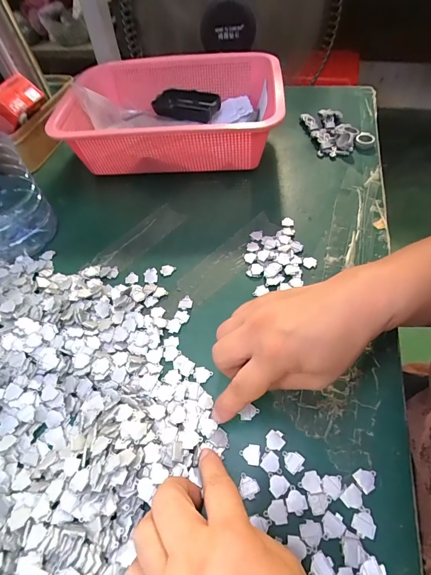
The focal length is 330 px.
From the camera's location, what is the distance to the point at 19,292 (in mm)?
333

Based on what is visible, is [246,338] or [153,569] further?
[246,338]

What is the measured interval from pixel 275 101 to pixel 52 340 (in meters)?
0.36

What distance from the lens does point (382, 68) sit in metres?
1.75

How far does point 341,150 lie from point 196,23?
33.1 centimetres

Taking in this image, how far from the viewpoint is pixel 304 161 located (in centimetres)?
46.7

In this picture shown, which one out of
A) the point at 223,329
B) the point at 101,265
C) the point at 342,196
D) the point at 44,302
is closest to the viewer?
the point at 223,329

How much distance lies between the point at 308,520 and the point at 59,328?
253mm

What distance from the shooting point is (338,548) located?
209mm

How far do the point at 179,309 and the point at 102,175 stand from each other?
263mm

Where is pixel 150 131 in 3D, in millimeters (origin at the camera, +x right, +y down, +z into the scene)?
(-76, -184, 384)

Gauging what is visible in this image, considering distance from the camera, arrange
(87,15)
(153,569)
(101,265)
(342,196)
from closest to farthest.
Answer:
(153,569), (101,265), (342,196), (87,15)

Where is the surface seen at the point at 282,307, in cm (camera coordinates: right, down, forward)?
(4.7, 1.4, 23.0)

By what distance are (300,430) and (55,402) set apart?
0.20 m

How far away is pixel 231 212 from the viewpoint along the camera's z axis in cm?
41.2

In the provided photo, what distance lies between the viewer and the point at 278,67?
44.3 cm

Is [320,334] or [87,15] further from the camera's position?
[87,15]

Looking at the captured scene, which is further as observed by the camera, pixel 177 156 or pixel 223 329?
pixel 177 156

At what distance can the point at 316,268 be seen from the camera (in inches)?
13.65

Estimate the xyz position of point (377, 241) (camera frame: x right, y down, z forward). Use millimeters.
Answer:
(180, -51, 363)

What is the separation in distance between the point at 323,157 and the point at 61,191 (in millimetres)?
374

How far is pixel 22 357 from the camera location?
0.939 feet

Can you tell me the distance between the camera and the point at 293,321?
0.707 feet
